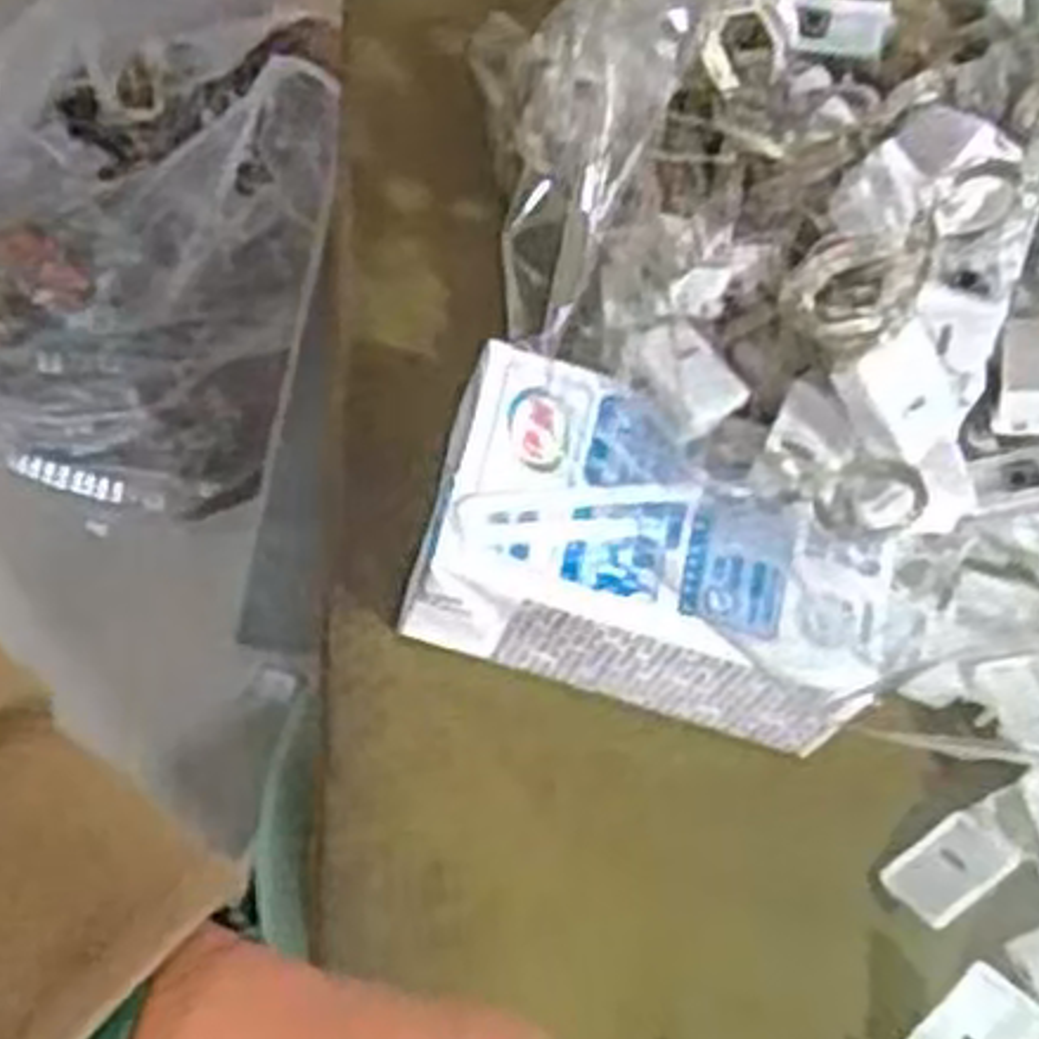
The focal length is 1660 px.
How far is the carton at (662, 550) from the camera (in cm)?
40.1
